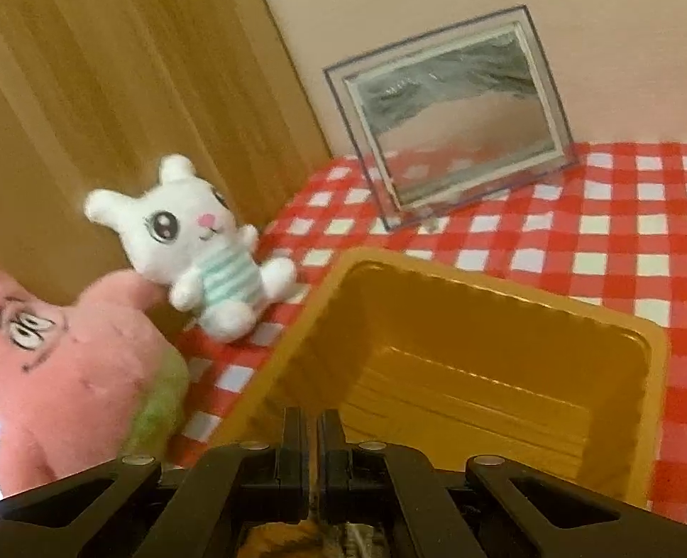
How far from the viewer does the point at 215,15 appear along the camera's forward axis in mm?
559

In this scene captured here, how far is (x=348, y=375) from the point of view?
0.351 meters

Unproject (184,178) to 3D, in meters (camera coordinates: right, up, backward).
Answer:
(-0.151, 0.097, -0.486)

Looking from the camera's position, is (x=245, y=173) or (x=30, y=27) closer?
(x=30, y=27)

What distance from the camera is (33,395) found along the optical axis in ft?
1.034

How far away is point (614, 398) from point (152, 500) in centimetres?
28.8

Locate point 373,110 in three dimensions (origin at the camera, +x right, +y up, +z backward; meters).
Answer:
(0.031, 0.165, -0.501)

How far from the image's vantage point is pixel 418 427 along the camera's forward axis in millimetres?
331

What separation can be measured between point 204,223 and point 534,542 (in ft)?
1.419

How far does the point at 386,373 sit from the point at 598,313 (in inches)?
5.94

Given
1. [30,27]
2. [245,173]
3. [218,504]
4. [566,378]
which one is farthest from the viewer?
[245,173]

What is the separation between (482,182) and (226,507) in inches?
19.75

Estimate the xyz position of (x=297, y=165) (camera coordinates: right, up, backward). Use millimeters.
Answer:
(-60, 152, -701)

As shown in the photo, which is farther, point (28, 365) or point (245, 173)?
point (245, 173)

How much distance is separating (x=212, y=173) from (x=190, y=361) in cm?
21.6

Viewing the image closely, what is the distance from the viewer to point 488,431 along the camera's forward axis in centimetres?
31.7

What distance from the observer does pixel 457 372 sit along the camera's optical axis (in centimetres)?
35.5

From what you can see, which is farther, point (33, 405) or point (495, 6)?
point (495, 6)

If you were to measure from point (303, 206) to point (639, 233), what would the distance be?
39.9cm

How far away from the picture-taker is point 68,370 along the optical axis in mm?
327

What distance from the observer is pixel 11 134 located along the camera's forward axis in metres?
0.376

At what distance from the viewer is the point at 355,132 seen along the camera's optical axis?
0.507 meters

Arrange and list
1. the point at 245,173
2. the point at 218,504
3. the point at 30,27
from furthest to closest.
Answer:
the point at 245,173 → the point at 30,27 → the point at 218,504
